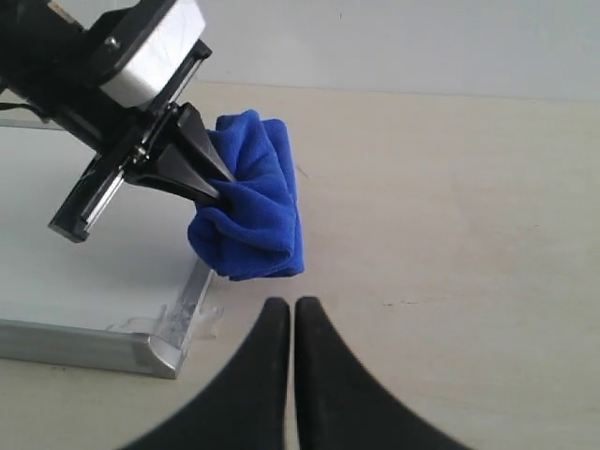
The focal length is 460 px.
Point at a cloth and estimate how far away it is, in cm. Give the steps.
Position in the image: (254, 207)
Opposite edges: (235, 114), (248, 279)
Span in the image = √((248 − 235)² + (279 − 114)²) = 166 px
Actual span ≈ 11.5 cm
Distance = focal length × actual span / span in the image = 460 × 11.5 / 166 = 31.9 cm
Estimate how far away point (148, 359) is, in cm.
28.5
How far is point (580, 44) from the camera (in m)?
0.583
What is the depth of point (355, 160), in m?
0.502
